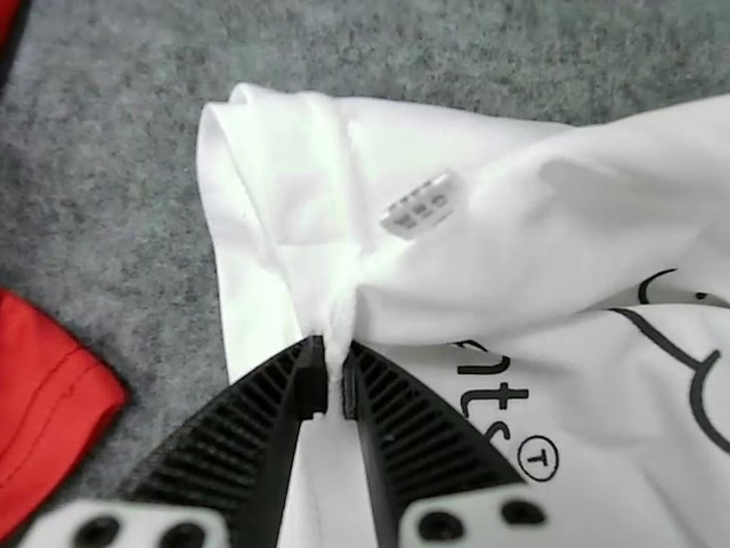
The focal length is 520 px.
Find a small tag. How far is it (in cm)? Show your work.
Position in the image: (429, 204)
Edge pixels: (389, 231), (457, 186)
Apparent size = √((457 - 389)² + (231 - 186)²) = 82 px
Actual size ≈ 2.0 cm
Depth = focal length × actual size / apparent size = 520 × 2.0 / 82 = 12.7 cm
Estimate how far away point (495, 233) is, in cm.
12.8
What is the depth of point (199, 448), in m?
0.09
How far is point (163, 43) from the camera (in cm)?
14.7
